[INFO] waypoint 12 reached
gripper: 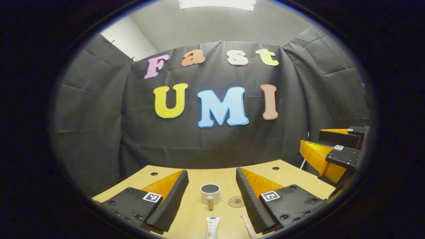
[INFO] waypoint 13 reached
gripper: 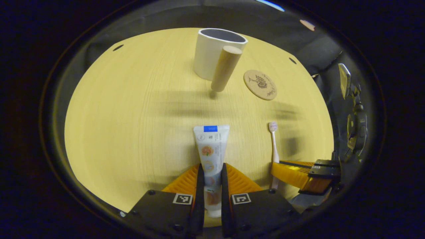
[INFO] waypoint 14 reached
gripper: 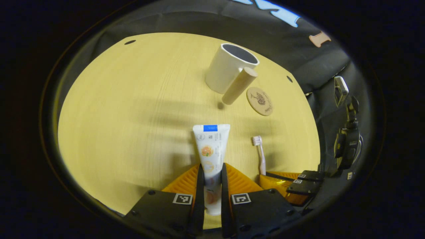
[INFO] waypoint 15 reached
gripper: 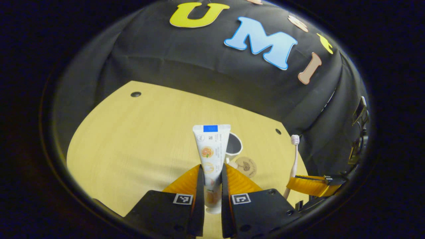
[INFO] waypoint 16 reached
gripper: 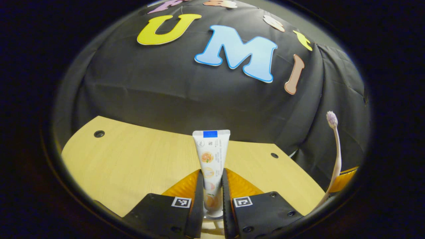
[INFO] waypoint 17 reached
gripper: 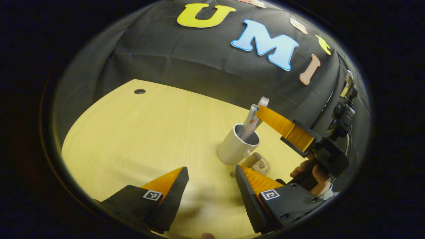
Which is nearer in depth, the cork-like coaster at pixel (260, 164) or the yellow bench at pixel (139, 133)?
yellow bench
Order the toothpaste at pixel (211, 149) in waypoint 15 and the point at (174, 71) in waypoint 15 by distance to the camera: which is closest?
toothpaste at pixel (211, 149) in waypoint 15
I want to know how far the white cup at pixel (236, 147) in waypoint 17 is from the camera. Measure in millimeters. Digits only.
253
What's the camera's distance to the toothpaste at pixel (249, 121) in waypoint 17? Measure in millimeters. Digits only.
243
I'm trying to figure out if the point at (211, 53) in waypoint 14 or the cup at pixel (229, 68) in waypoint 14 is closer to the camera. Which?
cup at pixel (229, 68) in waypoint 14
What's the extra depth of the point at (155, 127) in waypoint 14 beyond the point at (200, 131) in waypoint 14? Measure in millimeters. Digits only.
28
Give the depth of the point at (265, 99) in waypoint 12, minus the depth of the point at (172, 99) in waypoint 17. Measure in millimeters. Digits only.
333
